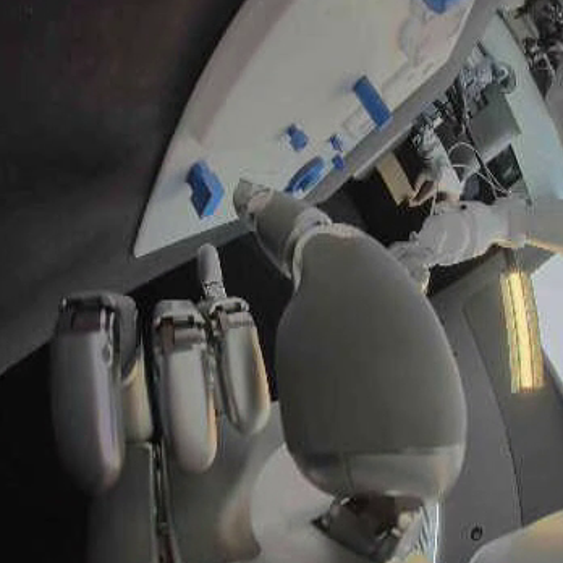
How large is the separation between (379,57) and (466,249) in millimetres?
398

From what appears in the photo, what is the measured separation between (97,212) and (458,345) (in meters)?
2.644

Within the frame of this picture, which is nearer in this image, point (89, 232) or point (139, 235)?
point (89, 232)

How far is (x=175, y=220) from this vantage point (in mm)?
172

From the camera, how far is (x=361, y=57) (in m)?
0.116

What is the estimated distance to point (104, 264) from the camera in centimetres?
14.2

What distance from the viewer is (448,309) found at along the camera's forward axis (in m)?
2.200

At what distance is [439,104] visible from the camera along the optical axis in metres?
0.604

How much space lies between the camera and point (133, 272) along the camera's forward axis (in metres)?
0.193

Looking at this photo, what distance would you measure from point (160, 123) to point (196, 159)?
0.116ft

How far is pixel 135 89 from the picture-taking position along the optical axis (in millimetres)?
66

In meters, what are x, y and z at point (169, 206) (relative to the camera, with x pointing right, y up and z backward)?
(-0.084, 0.045, -0.146)

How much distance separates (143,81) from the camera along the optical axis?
6.6 centimetres

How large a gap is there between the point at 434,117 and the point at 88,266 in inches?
68.76

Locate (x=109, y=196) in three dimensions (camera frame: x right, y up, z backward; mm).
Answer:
(-100, 40, -99)

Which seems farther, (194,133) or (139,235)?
(139,235)

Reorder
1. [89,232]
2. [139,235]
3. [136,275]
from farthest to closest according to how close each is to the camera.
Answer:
[136,275] > [139,235] > [89,232]

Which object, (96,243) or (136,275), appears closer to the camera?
(96,243)

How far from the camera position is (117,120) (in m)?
0.070

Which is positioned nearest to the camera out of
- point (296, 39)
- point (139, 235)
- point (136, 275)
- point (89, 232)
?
point (296, 39)

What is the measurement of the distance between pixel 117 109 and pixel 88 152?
2.2 cm

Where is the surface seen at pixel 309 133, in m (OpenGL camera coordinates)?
(0.028, 0.116, -0.194)
